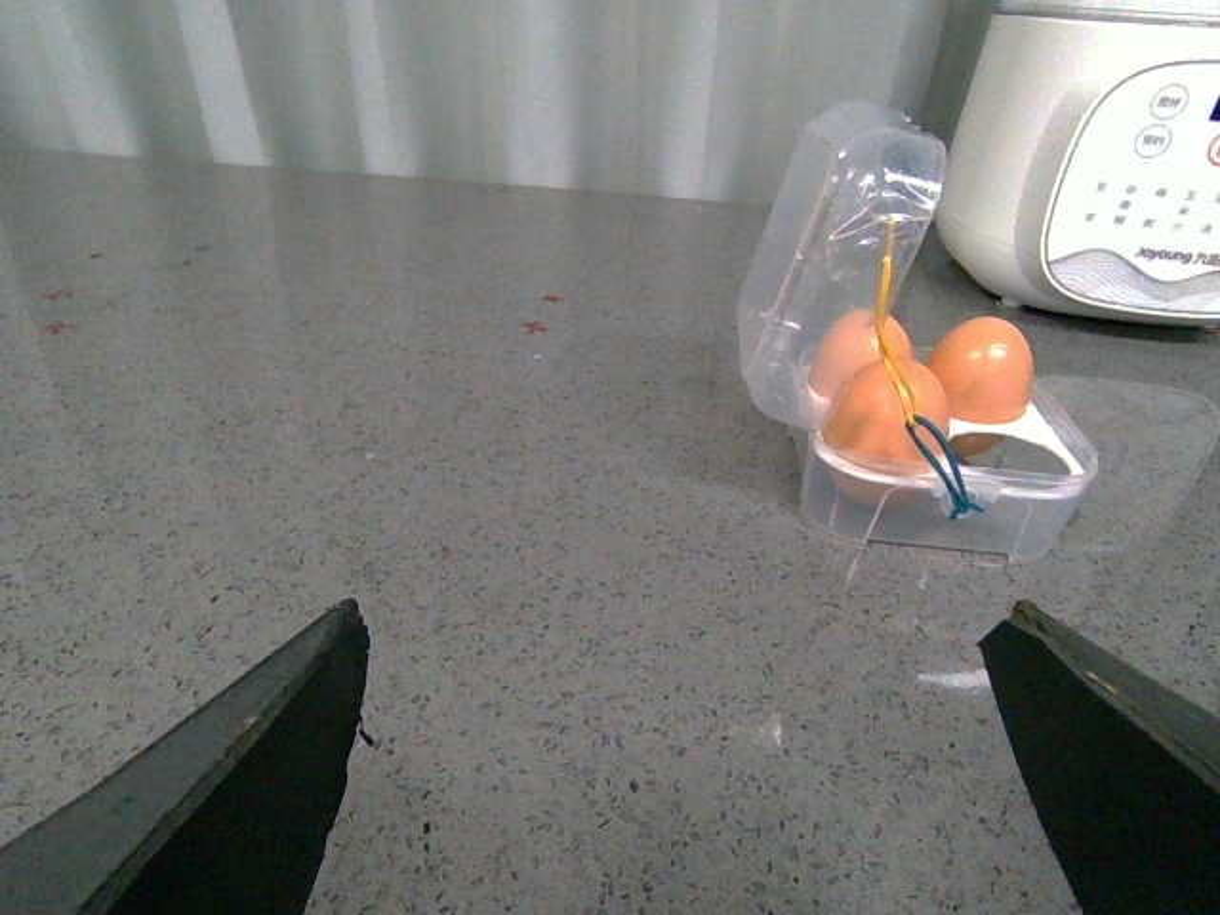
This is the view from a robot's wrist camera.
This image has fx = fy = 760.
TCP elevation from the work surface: 9.7 cm
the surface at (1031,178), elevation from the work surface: 8.7 cm
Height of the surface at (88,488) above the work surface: 0.0 cm
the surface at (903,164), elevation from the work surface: 13.0 cm
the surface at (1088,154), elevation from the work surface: 10.5 cm
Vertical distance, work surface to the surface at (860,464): 3.4 cm
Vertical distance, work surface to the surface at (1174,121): 12.5 cm
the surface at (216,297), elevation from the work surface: 0.0 cm
